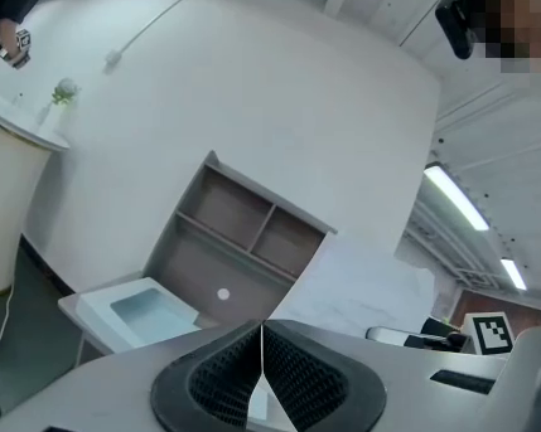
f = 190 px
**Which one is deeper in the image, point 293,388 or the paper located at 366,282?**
The paper located at 366,282.

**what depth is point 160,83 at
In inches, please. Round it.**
Around 32in.

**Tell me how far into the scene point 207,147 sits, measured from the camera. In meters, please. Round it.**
Around 0.82m.

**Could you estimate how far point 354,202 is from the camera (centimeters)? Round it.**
Around 89cm.

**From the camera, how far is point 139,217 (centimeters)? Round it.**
Around 76cm.

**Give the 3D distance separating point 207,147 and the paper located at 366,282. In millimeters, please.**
Around 809mm.

